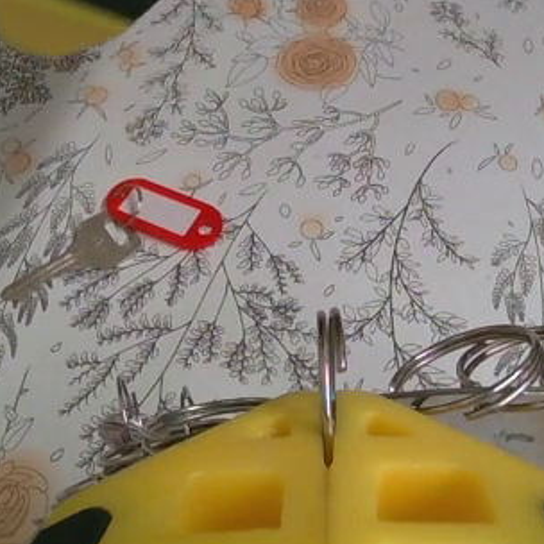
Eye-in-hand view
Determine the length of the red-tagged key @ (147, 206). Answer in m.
0.050 meters

